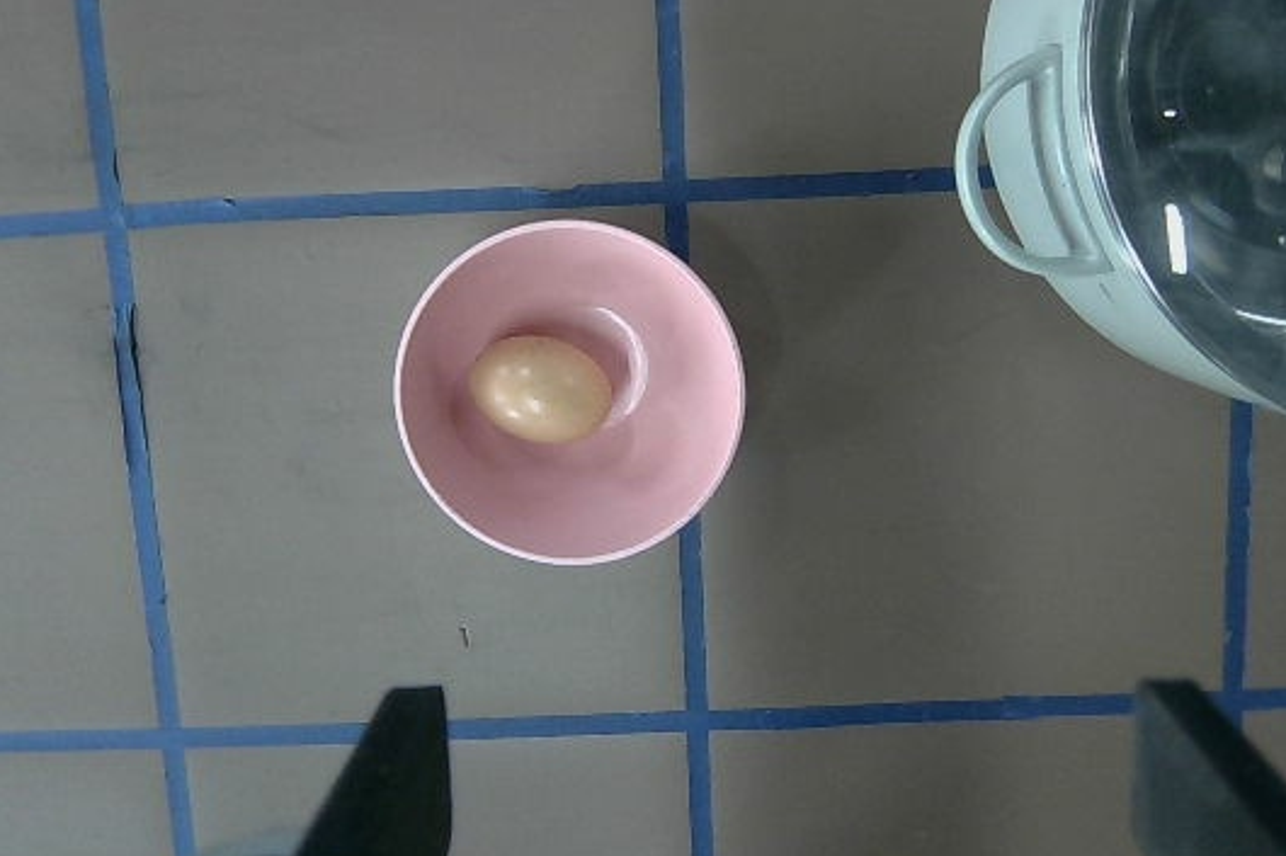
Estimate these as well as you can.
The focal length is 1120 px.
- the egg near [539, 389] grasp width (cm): 6
